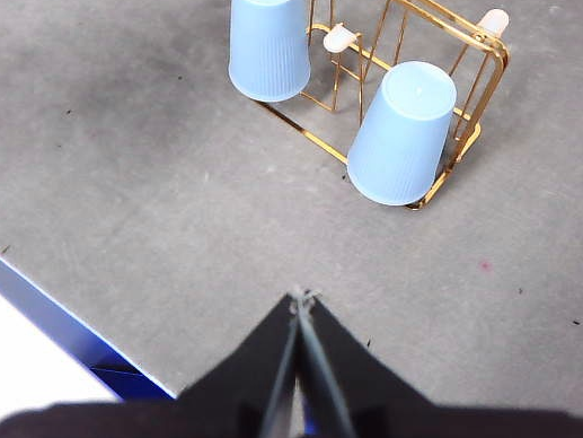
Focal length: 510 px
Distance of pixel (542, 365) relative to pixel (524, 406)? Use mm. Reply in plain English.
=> distance from pixel (524, 406) to pixel (542, 365) is roughly 39 millimetres
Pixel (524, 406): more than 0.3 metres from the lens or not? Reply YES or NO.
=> YES.
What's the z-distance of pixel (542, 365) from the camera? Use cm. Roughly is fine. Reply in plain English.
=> From the viewpoint of this photo, pixel (542, 365) is 43 centimetres away.
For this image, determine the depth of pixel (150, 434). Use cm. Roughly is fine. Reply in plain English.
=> In camera coordinates, pixel (150, 434) has a depth of 5 centimetres.
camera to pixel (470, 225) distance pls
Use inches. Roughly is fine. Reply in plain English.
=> The camera is separated from pixel (470, 225) by 19 inches.
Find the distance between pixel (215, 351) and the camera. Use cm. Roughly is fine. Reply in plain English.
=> The camera is separated from pixel (215, 351) by 44 centimetres.
